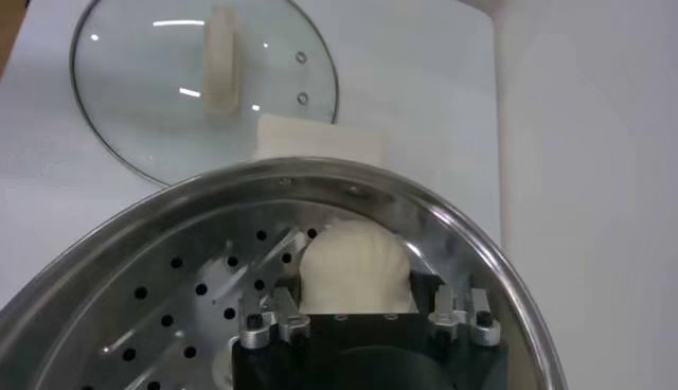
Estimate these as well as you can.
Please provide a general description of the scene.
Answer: A round metal vessel with a perforated base rests on a white surface, with a pale, rounded, bun-like item inside it. A glass cover with a cream-coloured handle lies behind the vessel, and part of a dark gripper is visible at the bottom of the view.
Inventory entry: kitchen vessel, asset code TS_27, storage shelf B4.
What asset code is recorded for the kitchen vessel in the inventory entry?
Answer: The recorded asset code is TS_27.
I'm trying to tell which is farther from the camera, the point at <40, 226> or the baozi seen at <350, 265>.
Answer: The point at <40, 226>
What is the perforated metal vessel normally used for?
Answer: Steaming food.
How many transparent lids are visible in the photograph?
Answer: One lid.
